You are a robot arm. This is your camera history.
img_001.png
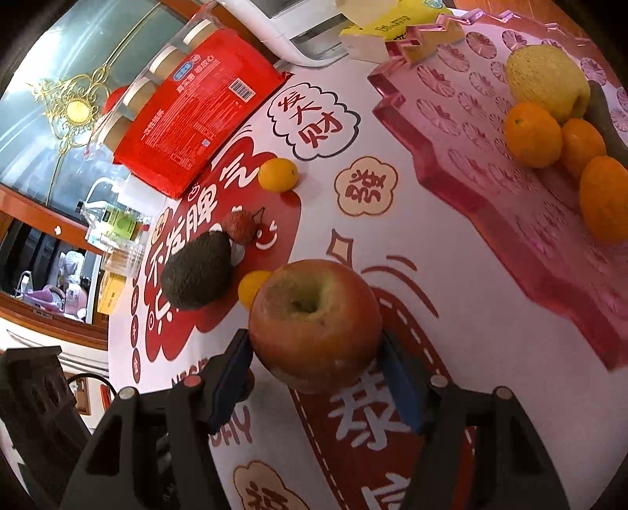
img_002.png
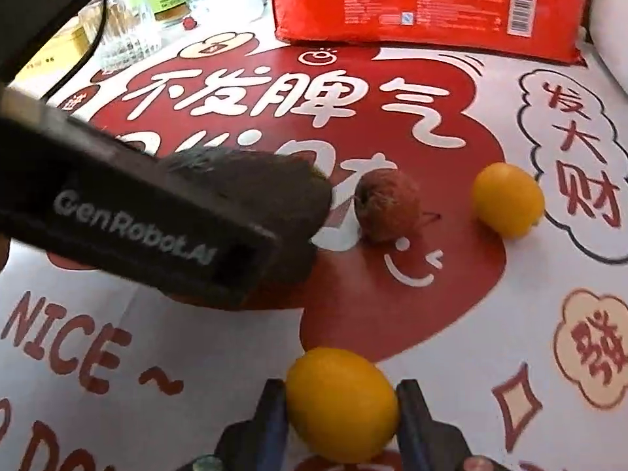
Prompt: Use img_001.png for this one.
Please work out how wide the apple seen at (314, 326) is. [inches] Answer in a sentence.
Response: The apple seen at (314, 326) has a width of 2.4 inches.

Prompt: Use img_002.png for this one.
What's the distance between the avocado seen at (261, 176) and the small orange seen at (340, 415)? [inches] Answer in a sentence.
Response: The avocado seen at (261, 176) and the small orange seen at (340, 415) sit about 3.5 inches from each other.

